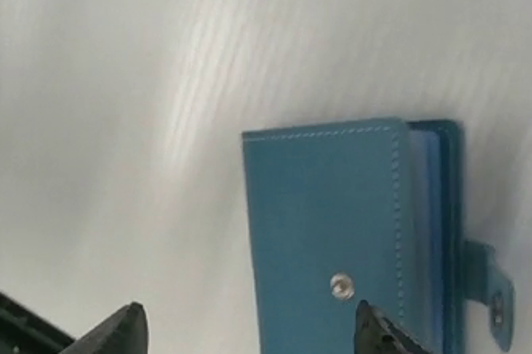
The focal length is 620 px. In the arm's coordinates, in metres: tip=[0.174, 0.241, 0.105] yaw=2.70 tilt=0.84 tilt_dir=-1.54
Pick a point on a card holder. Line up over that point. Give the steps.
Card holder: at (356, 203)
Where the gripper would land: (336, 273)
Error right in the picture ≈ 0.007 m
Error up in the picture ≈ 0.022 m
Picture right, in the arm's axes = (cos(yaw), sin(yaw)) = (cos(2.70), sin(2.70)) = (-0.904, 0.427)
Picture up, in the arm's axes = (-sin(yaw), cos(yaw)) = (-0.427, -0.904)
Move = error right · picture right + error up · picture up = 0.007 · (-0.904, 0.427) + 0.022 · (-0.427, -0.904) = (-0.016, -0.017) m
Target = tip + move = (0.174, 0.241) + (-0.016, -0.017) = (0.158, 0.224) m
Length of the move = √((-0.016)² + (-0.017)²) = 0.023 m
Already lined up (within 0.02 m)? 0.023 ≥ 0.02, so no
